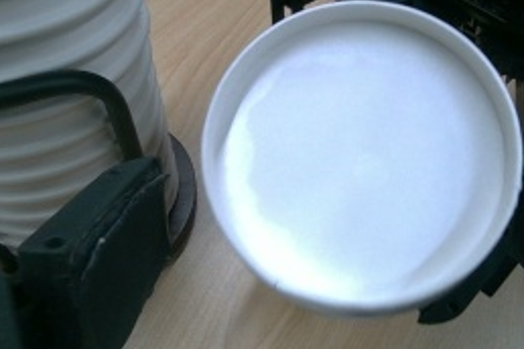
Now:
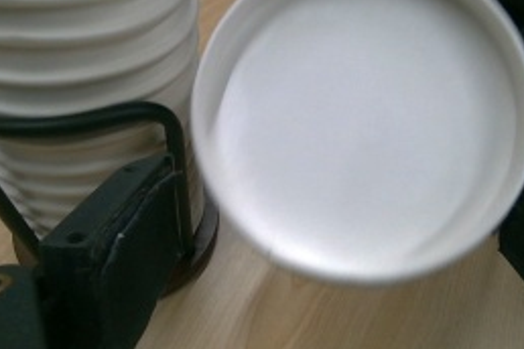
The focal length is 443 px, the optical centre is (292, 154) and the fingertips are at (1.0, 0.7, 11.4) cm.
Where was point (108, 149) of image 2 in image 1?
[38, 127]
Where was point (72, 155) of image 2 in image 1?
out of view
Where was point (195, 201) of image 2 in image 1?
[169, 184]
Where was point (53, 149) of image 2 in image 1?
out of view
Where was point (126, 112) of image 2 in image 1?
[54, 83]
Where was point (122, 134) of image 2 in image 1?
[53, 110]
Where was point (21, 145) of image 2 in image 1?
out of view
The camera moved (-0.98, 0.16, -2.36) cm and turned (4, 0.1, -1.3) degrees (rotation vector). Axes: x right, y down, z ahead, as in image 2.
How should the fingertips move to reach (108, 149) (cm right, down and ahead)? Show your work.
Same point in image 1: (38, 127)
Lens distortion: small
Corrected for the turn = (38, 127) rotated by (-4, -0.1, 1.3) degrees = (38, 152)
Parallax in x = 38 - 108 = -70 px
Pixels from centre = 38 - 292 = -254 px
Depth = (focal length * move right - pixels from centre * move ahead) / parallax = (443 * (-0.98) - (-254) * (-2.36)) / (-70) = (-434.14 - 599.44) / (-70) = -1033.58 / (-70) = 14.8 cm
Right of the camera = (x - centre x) * depth / focal length = (108 - 292) * 14.8 / 443 = -6.1 cm
Down from the camera = (y - centre y) * depth / focal length = (149 - 154) * 14.8 / 443 = -0.2 cm
Offset = (right, down, depth) - fingertips = (-6.1, -0.2, 14.8) - (1.0, 0.7, 11.4) = (-7.1, -0.9, 3.4) cm
Is that point where the fingertips would close? no
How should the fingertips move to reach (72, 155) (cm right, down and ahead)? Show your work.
Same point in image 1: out of view, so can't triangulate
Estimated depth ≈ 14.6 cm
Right of the camera = (x - centre x) * depth / focal length = (72 - 292) * 14.6 / 443 = -7.3 cm
Down from the camera = (y - centre y) * depth / focal length = (155 - 154) * 14.6 / 443 = 0.0 cm
Offset = (right, down, depth) - fingertips = (-7.3, 0.0, 14.6) - (1.0, 0.7, 11.4) = (-8.3, -0.7, 3.2) cm
Is that point where the fingertips would close? no
